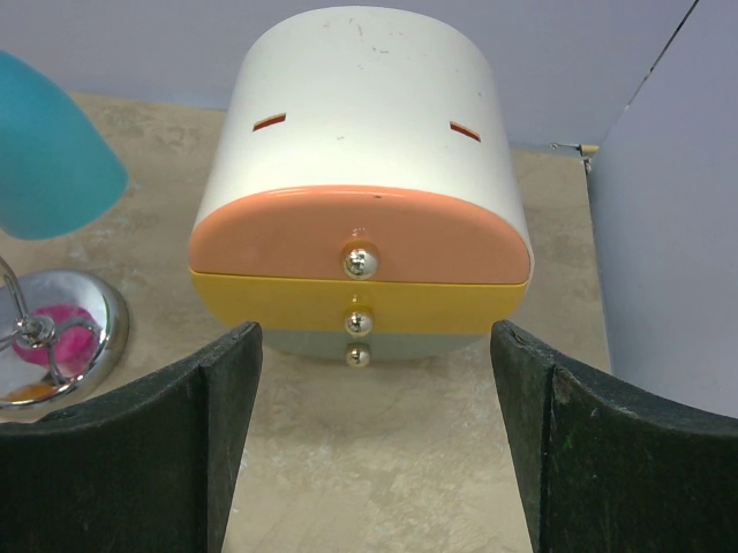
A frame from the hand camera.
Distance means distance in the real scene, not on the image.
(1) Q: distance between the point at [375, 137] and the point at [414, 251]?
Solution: 6.7 centimeters
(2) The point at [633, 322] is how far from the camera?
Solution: 48.6 centimeters, roughly.
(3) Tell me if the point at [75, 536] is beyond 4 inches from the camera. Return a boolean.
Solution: false
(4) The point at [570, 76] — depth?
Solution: That's 53.5 centimeters.
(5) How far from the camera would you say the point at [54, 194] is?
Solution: Looks like 26.7 centimeters.
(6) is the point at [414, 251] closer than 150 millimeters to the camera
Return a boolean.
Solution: false
